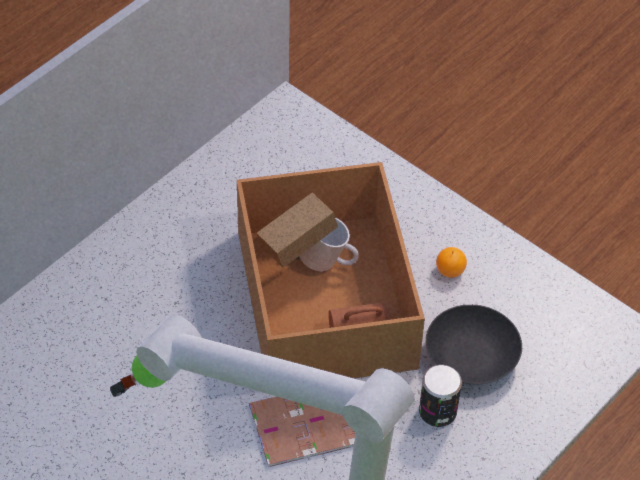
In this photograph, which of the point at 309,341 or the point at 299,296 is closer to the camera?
the point at 309,341

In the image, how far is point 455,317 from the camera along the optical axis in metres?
3.223

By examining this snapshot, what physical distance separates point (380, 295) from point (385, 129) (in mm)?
1467

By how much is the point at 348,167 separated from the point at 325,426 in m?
0.543

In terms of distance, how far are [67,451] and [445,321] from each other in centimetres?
78.3

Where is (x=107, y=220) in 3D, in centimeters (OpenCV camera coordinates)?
(-44.7, -4.1, 339.1)

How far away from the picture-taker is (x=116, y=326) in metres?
3.222

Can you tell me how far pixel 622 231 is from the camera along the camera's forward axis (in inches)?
175.53

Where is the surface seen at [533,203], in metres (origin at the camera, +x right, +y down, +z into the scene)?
(0.598, -0.102, 4.516)

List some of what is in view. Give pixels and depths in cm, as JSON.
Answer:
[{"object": "mug", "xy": [329, 250], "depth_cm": 323.9}, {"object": "bowl", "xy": [474, 343], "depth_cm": 320.9}]

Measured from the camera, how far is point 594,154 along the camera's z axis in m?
4.636

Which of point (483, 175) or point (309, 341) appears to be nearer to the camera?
point (309, 341)

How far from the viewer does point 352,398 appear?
2.323 metres

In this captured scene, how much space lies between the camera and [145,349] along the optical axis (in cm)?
254.3

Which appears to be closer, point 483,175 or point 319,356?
point 319,356

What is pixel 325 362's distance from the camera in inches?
121.81

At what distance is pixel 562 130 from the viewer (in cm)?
469.2

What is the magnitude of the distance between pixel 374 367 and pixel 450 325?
191 millimetres
